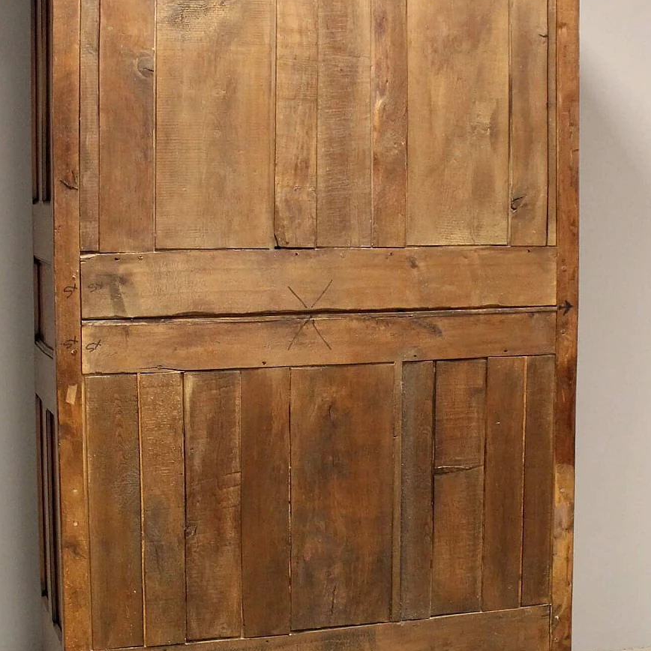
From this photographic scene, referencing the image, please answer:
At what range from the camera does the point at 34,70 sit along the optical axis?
8.67 feet

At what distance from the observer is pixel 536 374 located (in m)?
2.59

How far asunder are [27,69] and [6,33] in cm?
9

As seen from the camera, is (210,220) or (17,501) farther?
(17,501)

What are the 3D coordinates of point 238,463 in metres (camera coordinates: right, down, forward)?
(-0.18, 0.28, 2.39)

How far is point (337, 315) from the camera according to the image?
2426 mm

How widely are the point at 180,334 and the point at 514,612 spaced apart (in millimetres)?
990

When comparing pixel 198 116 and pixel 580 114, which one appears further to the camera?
pixel 580 114

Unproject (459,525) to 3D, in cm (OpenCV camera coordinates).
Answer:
(29, 44, 256)

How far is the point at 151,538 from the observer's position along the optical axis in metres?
2.36

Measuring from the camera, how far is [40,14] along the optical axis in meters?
2.52

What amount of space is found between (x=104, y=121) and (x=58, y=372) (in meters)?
0.50

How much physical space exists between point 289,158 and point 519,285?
0.58 meters

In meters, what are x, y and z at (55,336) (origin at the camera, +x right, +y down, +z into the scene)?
(-0.53, 0.02, 2.29)

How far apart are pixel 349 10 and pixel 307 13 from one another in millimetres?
91

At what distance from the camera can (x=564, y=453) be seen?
2.62 metres

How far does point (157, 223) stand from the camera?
2.31 m

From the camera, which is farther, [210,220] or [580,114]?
[580,114]

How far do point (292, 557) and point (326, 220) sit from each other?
27.8 inches

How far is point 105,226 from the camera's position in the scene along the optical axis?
7.47 feet

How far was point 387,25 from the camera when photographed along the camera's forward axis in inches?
94.6
